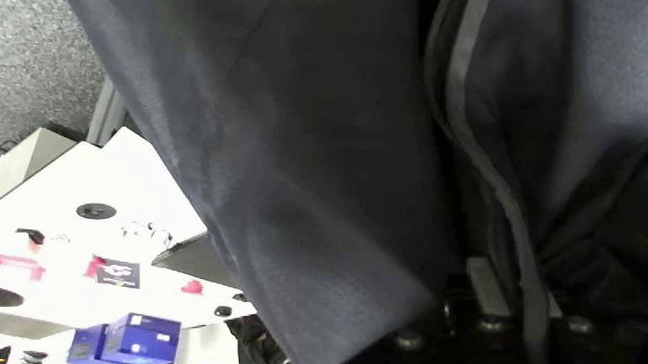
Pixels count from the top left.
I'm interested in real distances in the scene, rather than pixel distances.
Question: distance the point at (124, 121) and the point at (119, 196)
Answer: 14.2 cm

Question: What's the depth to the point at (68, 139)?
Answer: 233.1 cm

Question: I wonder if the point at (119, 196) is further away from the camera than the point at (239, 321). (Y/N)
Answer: N

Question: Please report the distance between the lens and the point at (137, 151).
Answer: 97.5 cm

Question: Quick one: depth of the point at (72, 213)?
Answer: 115.8 cm

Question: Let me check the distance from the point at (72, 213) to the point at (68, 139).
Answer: 128.7 cm

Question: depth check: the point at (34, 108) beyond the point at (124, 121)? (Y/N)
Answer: Y

